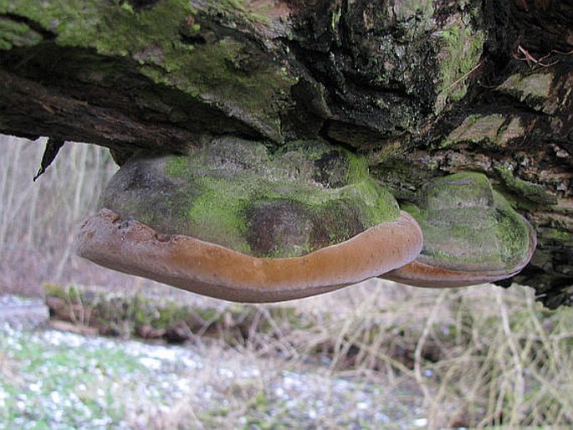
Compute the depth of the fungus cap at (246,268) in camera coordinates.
approx. 0.481 meters
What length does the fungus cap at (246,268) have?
approx. 0.180 meters
